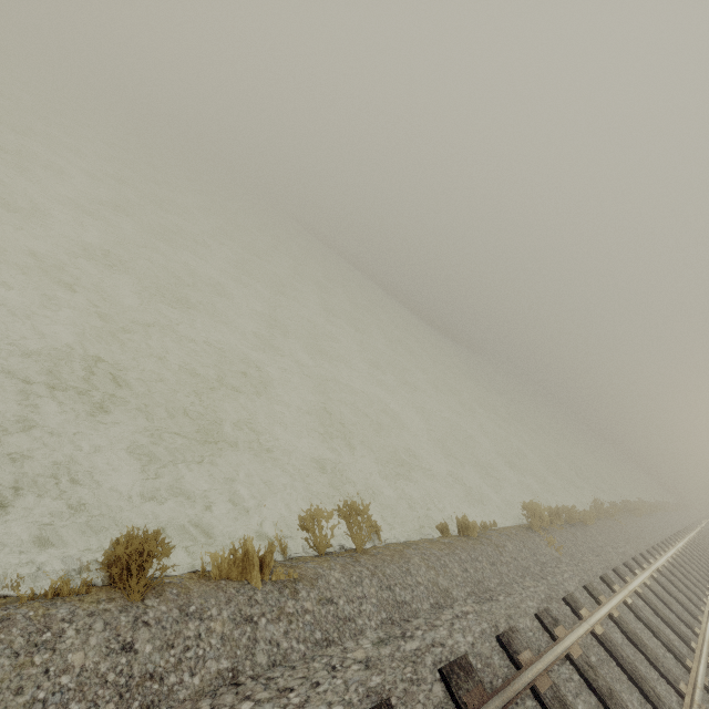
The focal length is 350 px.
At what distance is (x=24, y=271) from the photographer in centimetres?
751

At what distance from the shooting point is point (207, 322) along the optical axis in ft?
34.6

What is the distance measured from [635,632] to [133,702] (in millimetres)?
9112

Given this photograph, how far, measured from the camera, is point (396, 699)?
3.29 metres

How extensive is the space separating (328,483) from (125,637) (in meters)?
4.93

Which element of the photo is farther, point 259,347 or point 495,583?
point 259,347

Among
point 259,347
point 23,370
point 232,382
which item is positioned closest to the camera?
point 23,370

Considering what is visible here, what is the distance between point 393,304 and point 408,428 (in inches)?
1336

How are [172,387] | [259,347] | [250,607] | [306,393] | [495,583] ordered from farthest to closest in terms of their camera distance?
[259,347]
[306,393]
[172,387]
[495,583]
[250,607]

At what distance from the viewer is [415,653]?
384 centimetres

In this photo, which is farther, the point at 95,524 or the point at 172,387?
the point at 172,387

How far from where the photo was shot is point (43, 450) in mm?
4648

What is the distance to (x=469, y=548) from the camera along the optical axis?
654cm

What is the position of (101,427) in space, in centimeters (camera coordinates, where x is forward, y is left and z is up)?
(545, 389, -112)

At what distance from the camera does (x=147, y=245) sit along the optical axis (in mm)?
12867

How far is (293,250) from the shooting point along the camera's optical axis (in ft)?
110

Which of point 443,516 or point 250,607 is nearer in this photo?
point 250,607

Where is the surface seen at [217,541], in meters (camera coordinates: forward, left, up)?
(5.02, 1.94, -2.64)

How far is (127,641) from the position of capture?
2.65 meters
